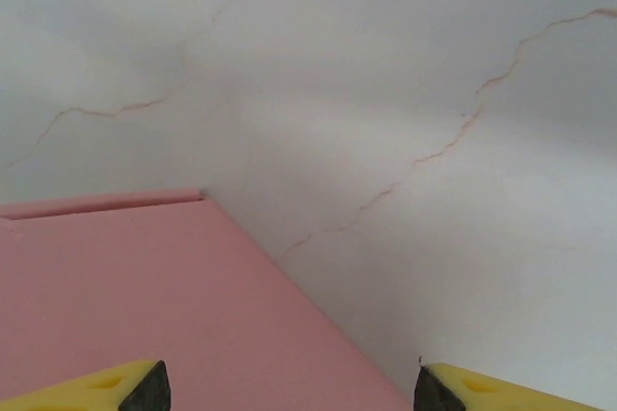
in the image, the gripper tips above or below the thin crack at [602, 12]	Below.
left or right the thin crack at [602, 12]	Right.
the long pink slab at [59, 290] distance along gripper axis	3 centimetres.
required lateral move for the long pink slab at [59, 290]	Left.
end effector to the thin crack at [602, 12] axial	10 centimetres.
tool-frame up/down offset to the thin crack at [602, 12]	Up 7 centimetres.
